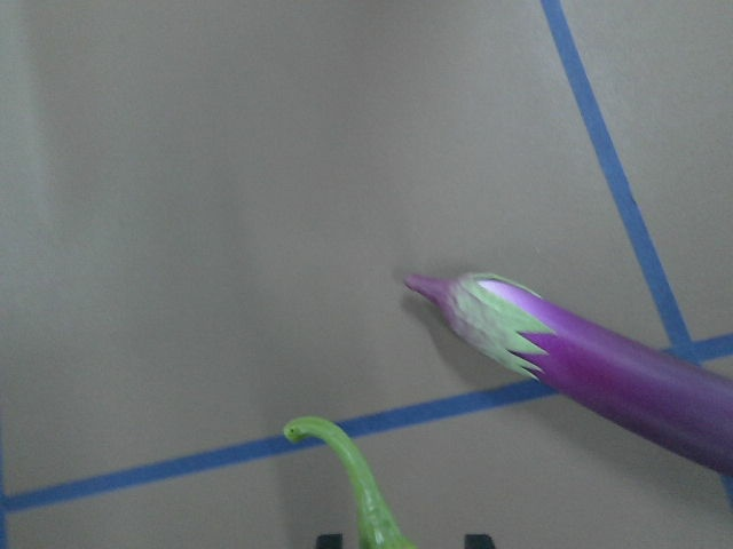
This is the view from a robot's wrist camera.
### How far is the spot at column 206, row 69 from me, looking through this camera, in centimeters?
36.2 centimeters

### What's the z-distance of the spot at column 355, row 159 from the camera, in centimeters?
32.4 centimeters

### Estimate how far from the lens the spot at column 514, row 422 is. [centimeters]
27.6 centimeters

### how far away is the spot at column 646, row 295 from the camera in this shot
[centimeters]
27.5 centimeters

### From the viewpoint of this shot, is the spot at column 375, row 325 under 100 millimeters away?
no

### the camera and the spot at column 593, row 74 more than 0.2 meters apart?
yes

